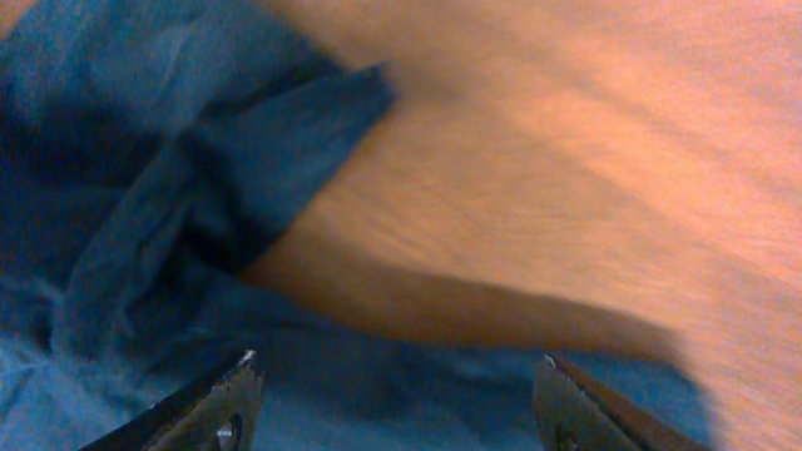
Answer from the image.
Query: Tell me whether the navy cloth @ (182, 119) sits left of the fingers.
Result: Yes.
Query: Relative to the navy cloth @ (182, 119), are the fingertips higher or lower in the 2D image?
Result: Lower.
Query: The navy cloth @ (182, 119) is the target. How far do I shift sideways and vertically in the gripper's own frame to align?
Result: Left 13.7 cm, up 2.5 cm.
